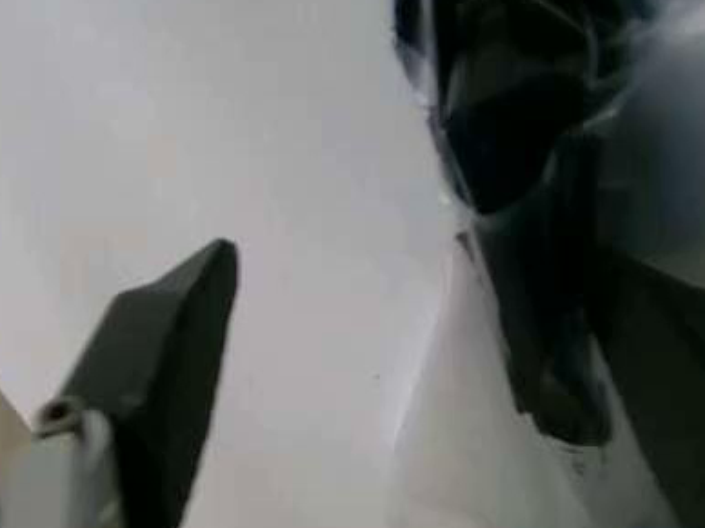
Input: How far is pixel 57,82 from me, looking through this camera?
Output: 28.8 cm.
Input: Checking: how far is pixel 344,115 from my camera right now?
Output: 18.9 cm.
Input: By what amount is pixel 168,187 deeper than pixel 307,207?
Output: 5.1 cm.
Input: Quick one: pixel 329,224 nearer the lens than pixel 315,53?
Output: No.
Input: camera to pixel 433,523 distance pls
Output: 21.9 cm.
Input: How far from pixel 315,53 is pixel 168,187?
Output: 11.7 cm.
